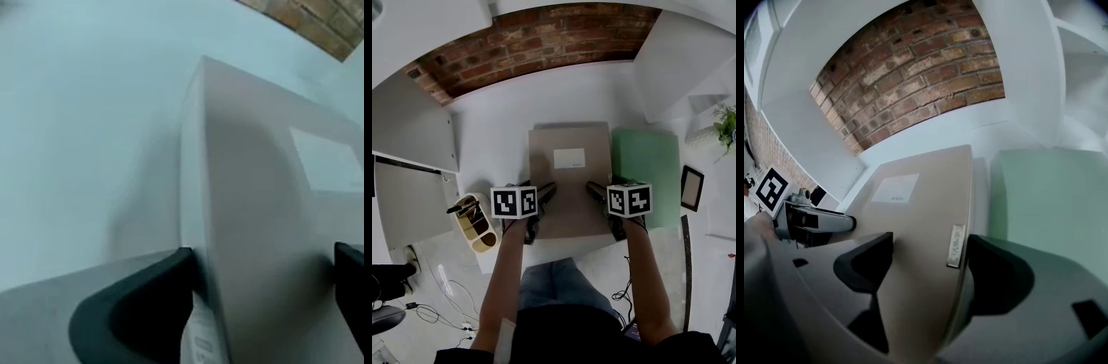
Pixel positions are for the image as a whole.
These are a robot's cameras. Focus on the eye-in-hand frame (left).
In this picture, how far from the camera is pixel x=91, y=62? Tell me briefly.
Pixel x=91, y=62 is at a depth of 8.1 inches.
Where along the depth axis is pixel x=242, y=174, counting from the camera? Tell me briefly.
Along the camera's viewing axis, pixel x=242, y=174 is 4.3 inches out.
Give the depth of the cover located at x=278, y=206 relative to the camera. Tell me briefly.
From the viewpoint of this photo, the cover located at x=278, y=206 is 4.2 inches away.
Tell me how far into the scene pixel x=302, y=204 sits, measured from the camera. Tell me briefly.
Relative to the camera, pixel x=302, y=204 sits at a depth of 4.2 inches.
